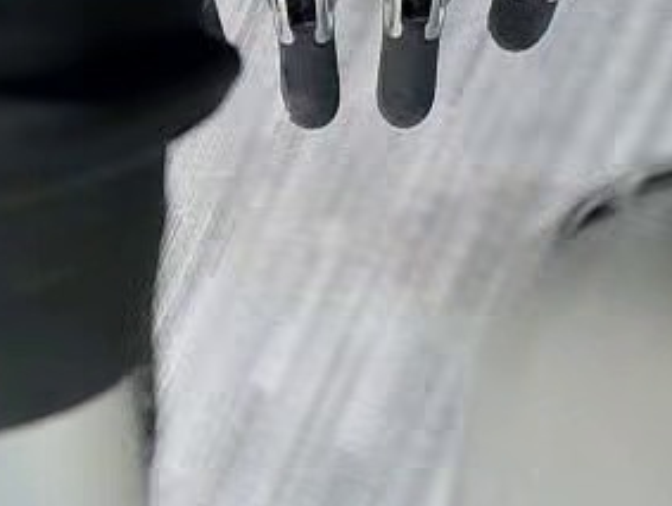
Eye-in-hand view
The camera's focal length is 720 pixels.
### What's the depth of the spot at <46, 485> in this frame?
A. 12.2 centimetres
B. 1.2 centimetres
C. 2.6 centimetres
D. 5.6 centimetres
D. 5.6 centimetres

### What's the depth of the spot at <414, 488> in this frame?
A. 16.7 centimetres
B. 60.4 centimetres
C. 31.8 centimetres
B. 60.4 centimetres

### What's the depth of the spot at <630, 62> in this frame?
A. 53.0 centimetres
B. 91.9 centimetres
A. 53.0 centimetres

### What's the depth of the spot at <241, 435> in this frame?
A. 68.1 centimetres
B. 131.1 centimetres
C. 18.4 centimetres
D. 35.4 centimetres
A. 68.1 centimetres

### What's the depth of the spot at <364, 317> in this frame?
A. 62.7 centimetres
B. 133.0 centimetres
A. 62.7 centimetres

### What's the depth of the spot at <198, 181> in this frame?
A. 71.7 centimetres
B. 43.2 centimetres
A. 71.7 centimetres

